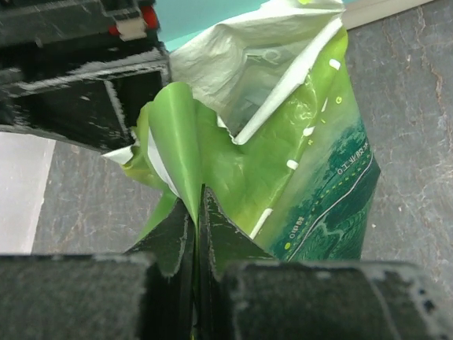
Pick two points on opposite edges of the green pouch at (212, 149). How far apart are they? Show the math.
Actual size ≈ 13.1 cm
Edge pixels: (123, 169), (359, 117)
Size in pixels = sqrt((359 - 123)^2 + (169 - 117)^2) = 242 px
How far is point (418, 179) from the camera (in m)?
0.29
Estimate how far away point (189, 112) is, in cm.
12.8
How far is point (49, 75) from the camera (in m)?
0.13
